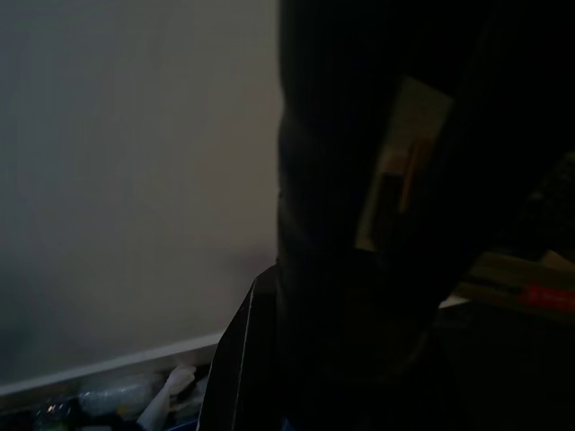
So which is further, pixel 139,408 or pixel 95,224? Reply in plain English.
Answer:
I think pixel 139,408.
Say the depth of pixel 168,411. Reply in plain English.
Answer:
62.9 cm or so.
how far away is pixel 306,45 from the camera in this shot
Reply in plain English.
Answer:
The depth is 6.3 cm.
Pixel 108,365 or pixel 261,331: which one is nearer the camera? Reply in plain English.
Answer:
Should be pixel 261,331.
Give me the depth of pixel 122,372. Reply in plain English.
Answer:
Its depth is about 64.2 cm.
